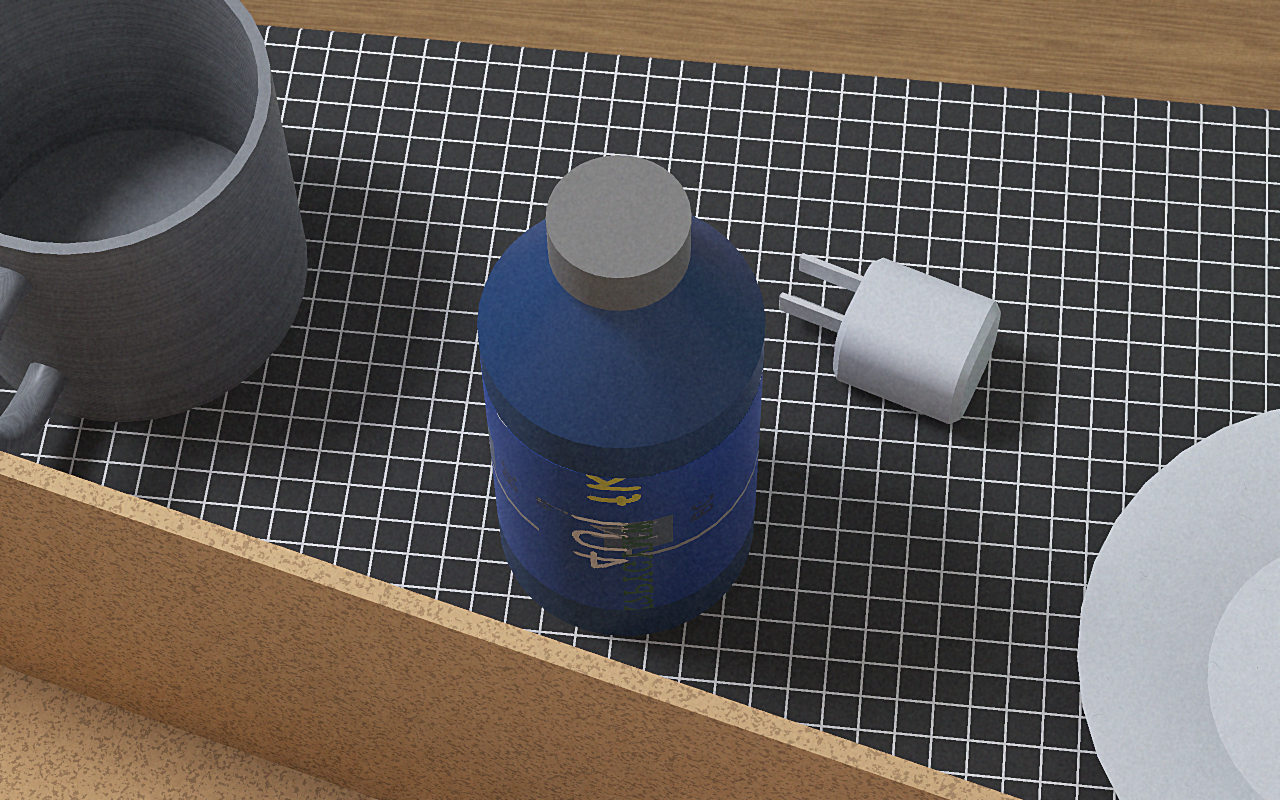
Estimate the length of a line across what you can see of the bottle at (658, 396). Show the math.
Physical size ≈ 6.1 cm
Opposite edges: (484, 389), (760, 401)
Size in the image = √((760 − 484)² + (401 − 389)²) = 276 px
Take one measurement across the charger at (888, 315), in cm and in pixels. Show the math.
Physical size ≈ 3.2 cm
Opposite edges: (860, 388), (908, 267)
Size in the image = √((908 − 860)² + (388 − 267)²) = 130 px
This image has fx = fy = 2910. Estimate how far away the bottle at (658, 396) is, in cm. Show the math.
Depth = focal length × physical size / size in the image = 2910 × 6.1 / 276 = 64.3 cm
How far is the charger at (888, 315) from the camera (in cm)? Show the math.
Depth = focal length × physical size / size in the image = 2910 × 3.2 / 130 = 71.6 cm
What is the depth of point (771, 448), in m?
0.731
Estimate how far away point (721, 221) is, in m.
0.763
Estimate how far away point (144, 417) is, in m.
0.735
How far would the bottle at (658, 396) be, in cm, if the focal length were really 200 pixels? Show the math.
Depth = focal length × physical size / size in the image = 200 × 6.1 / 276 = 4.4 cm
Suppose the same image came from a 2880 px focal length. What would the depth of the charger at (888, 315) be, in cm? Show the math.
Depth = focal length × physical size / size in the image = 2880 × 3.2 / 130 = 70.9 cm
